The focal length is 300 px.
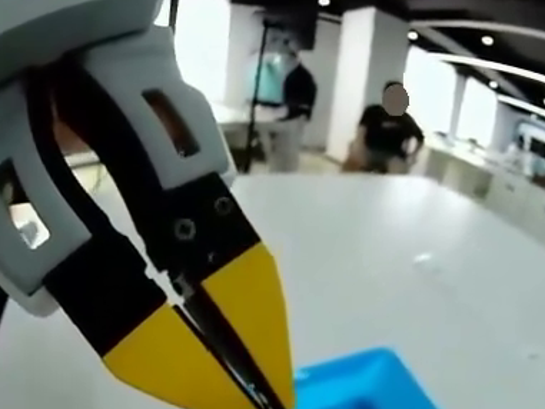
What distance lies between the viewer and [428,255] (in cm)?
46.7

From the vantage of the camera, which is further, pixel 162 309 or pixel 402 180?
pixel 402 180

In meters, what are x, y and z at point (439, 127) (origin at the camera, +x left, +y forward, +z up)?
(-2.610, 4.227, 1.364)

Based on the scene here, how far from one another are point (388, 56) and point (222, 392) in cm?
377.4

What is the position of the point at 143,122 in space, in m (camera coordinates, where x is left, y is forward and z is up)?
(0.035, 0.077, 0.024)

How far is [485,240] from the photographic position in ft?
1.878

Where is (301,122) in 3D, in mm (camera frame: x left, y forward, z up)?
(-206, 2206, 624)

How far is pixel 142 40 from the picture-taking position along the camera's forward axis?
80 mm

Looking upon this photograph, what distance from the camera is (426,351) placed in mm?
263

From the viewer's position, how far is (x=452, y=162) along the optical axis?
2.414 m

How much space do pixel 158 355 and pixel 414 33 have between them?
4615 millimetres

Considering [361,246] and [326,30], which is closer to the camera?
[361,246]

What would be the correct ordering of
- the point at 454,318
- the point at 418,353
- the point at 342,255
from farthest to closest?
the point at 342,255 → the point at 454,318 → the point at 418,353

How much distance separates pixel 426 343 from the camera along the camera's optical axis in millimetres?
273

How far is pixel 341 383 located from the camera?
195mm

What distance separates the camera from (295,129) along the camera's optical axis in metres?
2.192

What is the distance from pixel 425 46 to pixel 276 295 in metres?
4.842

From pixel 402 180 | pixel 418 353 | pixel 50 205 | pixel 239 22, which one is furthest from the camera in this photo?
pixel 239 22

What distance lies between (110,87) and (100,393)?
0.786 feet

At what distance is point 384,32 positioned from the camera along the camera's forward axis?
292.4 cm

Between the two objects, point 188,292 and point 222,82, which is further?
point 222,82

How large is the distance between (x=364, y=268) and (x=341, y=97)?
11.381 ft

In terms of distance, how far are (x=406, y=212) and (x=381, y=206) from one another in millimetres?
63
